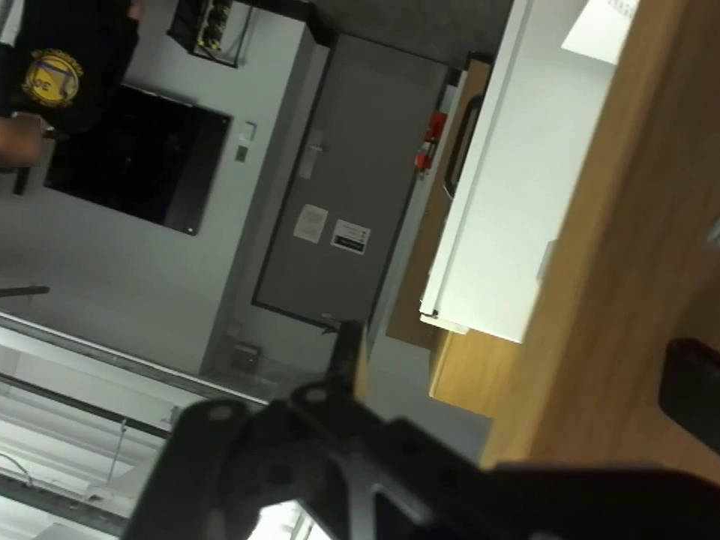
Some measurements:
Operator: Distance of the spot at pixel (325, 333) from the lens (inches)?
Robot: Maybe 169.0 in.
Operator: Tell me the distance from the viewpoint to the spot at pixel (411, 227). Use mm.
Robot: Depth: 4273 mm.
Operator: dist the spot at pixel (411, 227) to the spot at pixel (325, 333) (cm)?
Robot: My estimate is 105.7 cm.
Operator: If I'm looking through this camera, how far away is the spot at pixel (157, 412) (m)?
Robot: Estimated at 3.505 m.
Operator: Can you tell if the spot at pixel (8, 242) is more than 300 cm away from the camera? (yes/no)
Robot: Yes.
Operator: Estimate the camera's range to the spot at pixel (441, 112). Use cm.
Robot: Depth: 427.2 cm.
